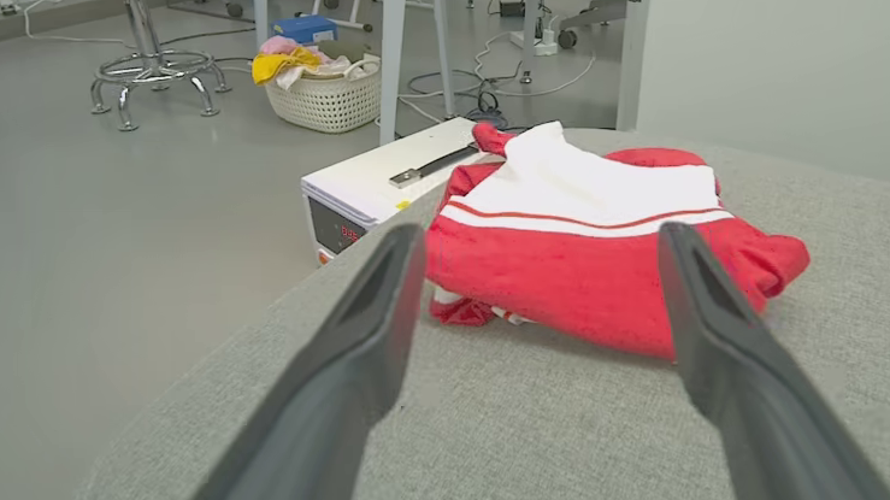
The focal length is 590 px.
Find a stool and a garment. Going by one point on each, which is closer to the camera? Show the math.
Stool: pixel (160, 64), depth ≈ 155.4 cm
Garment: pixel (541, 239), depth ≈ 30.9 cm
Compare the depths: 30.9 < 155.4
Closer: garment
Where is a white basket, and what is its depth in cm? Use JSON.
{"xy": [326, 104], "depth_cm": 137.0}
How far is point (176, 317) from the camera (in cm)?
90.9
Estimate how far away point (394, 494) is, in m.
0.240
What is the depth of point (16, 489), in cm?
66.1
